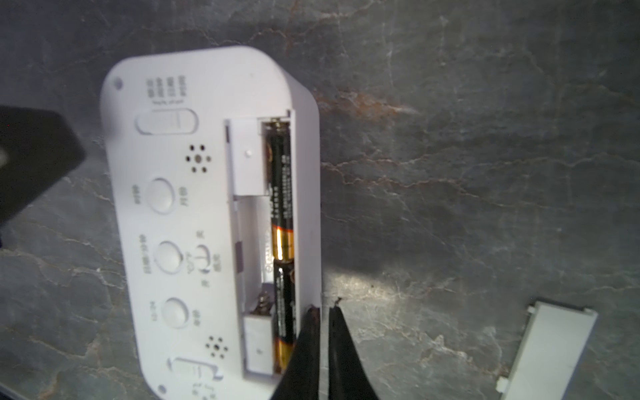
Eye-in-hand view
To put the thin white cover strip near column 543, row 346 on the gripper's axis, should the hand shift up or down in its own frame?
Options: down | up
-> down
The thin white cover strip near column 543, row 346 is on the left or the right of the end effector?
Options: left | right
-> right
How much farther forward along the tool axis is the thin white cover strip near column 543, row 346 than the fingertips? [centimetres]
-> 0.6 centimetres
